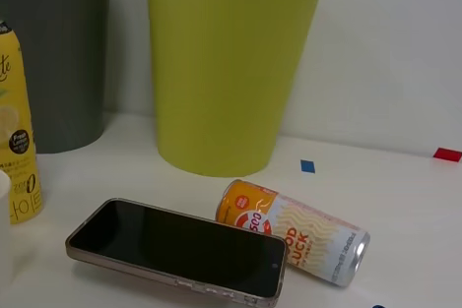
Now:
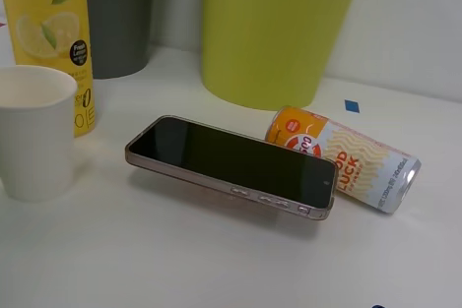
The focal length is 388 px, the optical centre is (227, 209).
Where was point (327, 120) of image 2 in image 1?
[276, 194]
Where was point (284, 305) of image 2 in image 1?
out of view
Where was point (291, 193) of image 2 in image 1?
[237, 281]
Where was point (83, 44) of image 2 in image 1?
[24, 133]
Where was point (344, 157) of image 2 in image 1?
[294, 234]
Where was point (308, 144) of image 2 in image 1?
[258, 220]
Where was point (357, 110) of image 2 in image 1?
[312, 171]
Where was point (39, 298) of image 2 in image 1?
out of view
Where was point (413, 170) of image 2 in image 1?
[362, 243]
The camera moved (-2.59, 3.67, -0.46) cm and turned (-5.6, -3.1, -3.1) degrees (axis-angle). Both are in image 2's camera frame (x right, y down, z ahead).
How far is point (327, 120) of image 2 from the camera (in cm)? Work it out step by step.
Match in image 1: (276, 194)
Lens distortion: small
Corrected for the turn = (276, 194) rotated by (5.6, 3.1, 3.1) degrees = (300, 159)
Shift in y = 159 - 120 = 39 px
Pixels from centre = 159 - 209 = -50 px
Depth = (focal length * move down - pixels from centre * move ahead) / shift = (388 * 3.67 - (-50) * (-0.46)) / 39 = (1423.96 - 23) / 39 = 1400.96 / 39 = 35.9 cm
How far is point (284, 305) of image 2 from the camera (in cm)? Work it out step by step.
Match in image 1: out of view, so can't triangulate
Depth ≈ 25.0 cm
